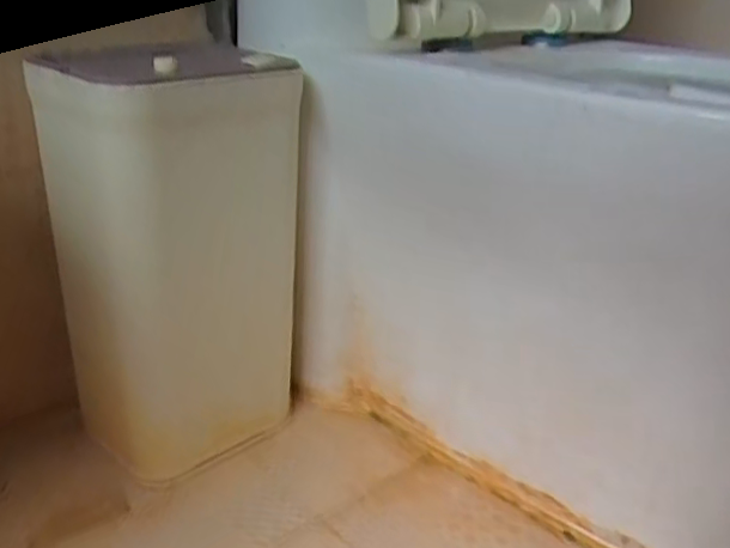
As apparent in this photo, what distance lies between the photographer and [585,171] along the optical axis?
20.98 inches

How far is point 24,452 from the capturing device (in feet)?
2.458

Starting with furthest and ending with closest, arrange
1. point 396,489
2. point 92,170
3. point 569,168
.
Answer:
point 396,489 > point 92,170 > point 569,168

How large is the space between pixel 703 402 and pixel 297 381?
0.423 meters

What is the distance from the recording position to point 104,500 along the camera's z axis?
693 mm

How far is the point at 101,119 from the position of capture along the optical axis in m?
0.565

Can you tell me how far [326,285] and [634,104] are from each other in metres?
0.377

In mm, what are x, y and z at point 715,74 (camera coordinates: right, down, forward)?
(328, -187, 696)

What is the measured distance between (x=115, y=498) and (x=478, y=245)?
1.347 feet

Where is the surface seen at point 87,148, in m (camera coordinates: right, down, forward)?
(-0.219, -0.099, 0.585)

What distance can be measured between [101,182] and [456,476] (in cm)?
44.2

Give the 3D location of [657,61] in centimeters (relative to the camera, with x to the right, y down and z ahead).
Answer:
(29.1, -21.1, 73.7)

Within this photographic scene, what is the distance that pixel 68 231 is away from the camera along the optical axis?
2.189 feet

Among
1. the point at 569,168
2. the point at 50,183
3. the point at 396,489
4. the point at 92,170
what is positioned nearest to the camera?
the point at 569,168

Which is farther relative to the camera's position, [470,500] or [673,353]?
[470,500]

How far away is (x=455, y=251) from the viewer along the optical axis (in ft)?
2.190

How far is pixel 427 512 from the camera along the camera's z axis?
2.317ft

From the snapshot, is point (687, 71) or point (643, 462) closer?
point (643, 462)

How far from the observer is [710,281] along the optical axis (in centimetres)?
52.9

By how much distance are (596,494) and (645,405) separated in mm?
99

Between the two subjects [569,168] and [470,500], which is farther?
[470,500]

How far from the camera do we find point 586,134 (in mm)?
509

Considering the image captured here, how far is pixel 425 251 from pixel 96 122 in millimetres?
304
